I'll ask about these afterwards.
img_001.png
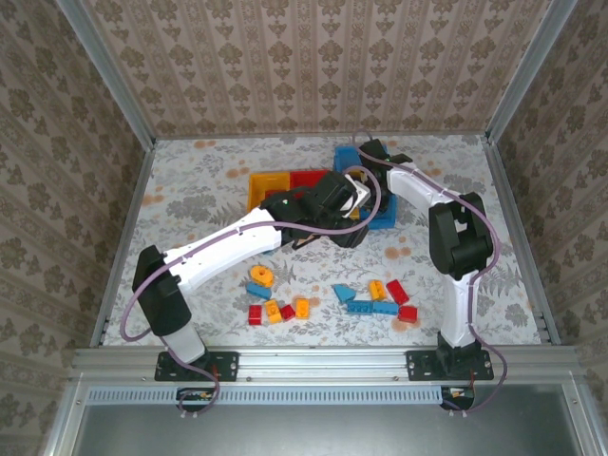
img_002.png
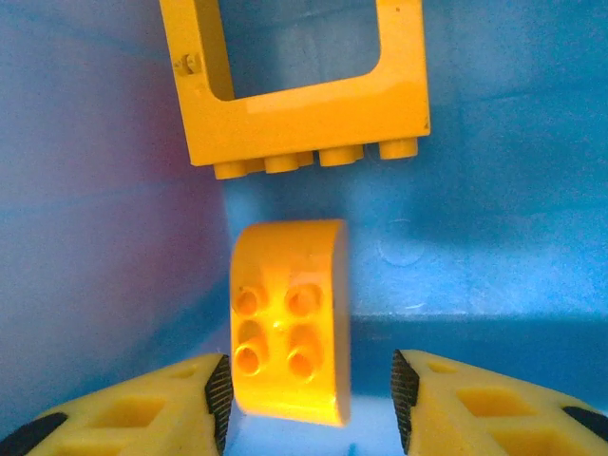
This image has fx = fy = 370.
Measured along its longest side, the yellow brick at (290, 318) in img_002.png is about 0.06 meters.
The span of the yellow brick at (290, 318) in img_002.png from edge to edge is 0.04 meters.
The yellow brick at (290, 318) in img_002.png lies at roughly 0.11 meters from the camera.
